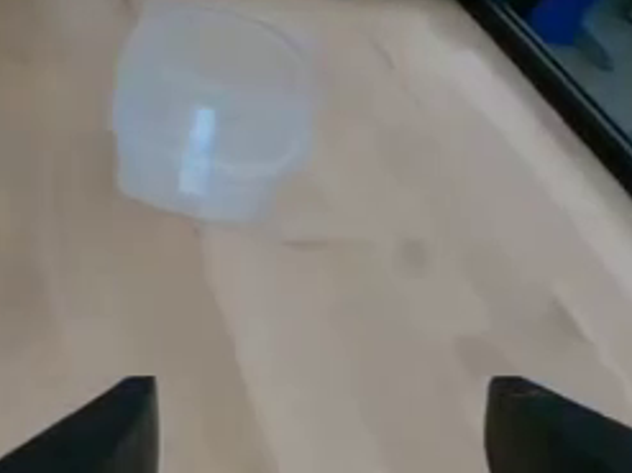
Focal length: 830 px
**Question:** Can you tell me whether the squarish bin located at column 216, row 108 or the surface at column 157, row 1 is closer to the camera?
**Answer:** the squarish bin located at column 216, row 108

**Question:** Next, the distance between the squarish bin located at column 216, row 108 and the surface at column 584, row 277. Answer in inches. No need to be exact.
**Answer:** 9 inches

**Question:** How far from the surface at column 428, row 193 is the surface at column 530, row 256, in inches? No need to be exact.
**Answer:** 3 inches

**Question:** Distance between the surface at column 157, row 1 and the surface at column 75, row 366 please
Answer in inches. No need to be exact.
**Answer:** 13 inches

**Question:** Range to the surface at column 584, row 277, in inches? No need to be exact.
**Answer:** 19 inches

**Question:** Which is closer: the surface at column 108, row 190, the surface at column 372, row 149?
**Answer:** the surface at column 108, row 190

